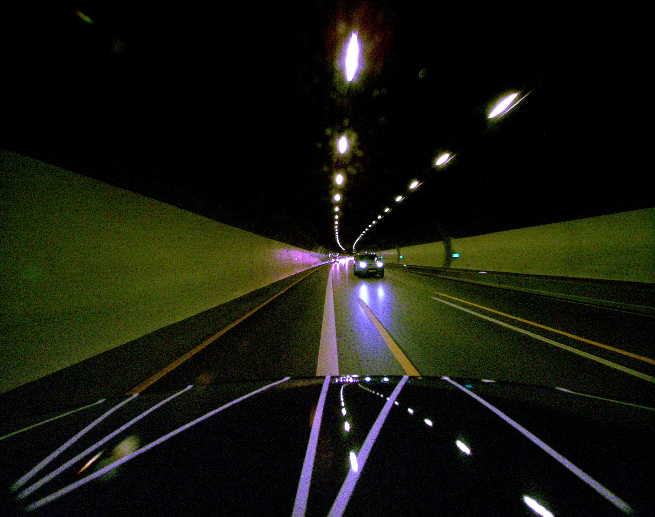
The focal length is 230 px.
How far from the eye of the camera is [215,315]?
704 cm

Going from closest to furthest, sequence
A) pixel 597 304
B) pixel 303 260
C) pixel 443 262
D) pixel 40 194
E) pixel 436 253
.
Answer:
1. pixel 40 194
2. pixel 597 304
3. pixel 443 262
4. pixel 436 253
5. pixel 303 260

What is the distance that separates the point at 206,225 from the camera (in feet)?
24.4

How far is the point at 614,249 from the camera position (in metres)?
10.2

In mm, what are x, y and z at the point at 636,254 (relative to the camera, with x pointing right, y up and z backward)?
(12685, 268, -9475)

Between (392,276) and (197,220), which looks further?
(392,276)

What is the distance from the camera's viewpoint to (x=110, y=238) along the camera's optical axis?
14.4 ft

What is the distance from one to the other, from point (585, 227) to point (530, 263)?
3737 millimetres

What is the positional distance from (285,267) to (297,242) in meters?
5.14

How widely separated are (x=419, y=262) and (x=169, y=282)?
32400mm

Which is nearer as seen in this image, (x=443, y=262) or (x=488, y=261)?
(x=488, y=261)

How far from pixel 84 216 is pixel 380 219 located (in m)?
34.2

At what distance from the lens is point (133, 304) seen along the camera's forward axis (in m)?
4.87

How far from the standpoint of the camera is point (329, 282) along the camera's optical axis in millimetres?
16006

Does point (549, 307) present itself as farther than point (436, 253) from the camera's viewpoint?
No

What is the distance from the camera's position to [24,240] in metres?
3.18

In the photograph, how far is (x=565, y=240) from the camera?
40.6ft

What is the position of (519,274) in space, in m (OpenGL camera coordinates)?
(12.58, -0.87, -15.19)

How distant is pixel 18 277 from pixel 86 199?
1443mm

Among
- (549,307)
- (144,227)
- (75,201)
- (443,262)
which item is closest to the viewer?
(75,201)

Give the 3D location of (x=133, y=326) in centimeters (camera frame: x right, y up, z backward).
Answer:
(-401, -133, -472)

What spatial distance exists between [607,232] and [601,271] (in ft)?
5.91

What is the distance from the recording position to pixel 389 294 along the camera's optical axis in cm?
1028
